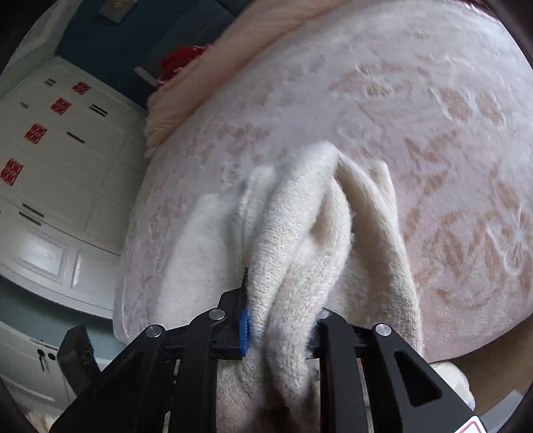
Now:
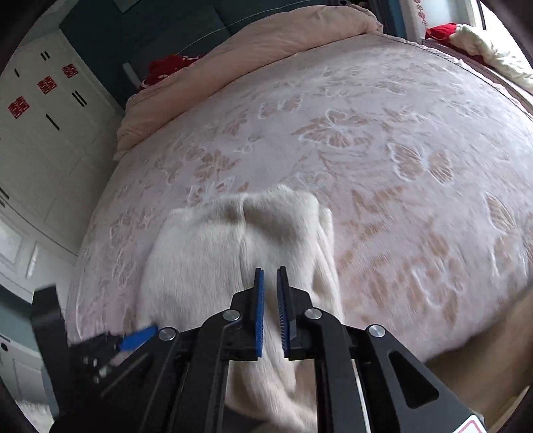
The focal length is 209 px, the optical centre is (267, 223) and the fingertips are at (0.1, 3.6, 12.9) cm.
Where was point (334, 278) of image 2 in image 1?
[400, 245]
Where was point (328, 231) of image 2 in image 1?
[388, 187]
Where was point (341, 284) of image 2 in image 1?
[409, 251]
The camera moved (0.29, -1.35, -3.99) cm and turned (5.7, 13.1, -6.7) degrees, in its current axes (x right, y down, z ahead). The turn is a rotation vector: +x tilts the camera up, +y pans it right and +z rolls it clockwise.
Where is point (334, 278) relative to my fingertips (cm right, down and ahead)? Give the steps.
Match in image 1: (400, 245)
Lens distortion: too large to triangulate
Depth ≈ 17.2 cm
Right of the camera ≈ 5.9 cm
Down from the camera ≈ 4.9 cm
From the fingertips = (right, down, depth) − fingertips = (5.9, 4.9, 17.2) − (0.1, 3.6, 12.9) = (5.8, 1.3, 4.3) cm
Would closing now pinch that exact spot? no
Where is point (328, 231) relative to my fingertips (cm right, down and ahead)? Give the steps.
Match in image 1: (388, 187)
Lens distortion: too large to triangulate
Depth ≈ 21.8 cm
Right of the camera ≈ 6.6 cm
Down from the camera ≈ 0.8 cm
From the fingertips = (right, down, depth) − fingertips = (6.6, 0.8, 21.8) − (0.1, 3.6, 12.9) = (6.5, -2.8, 8.9) cm
Would closing now pinch that exact spot? no
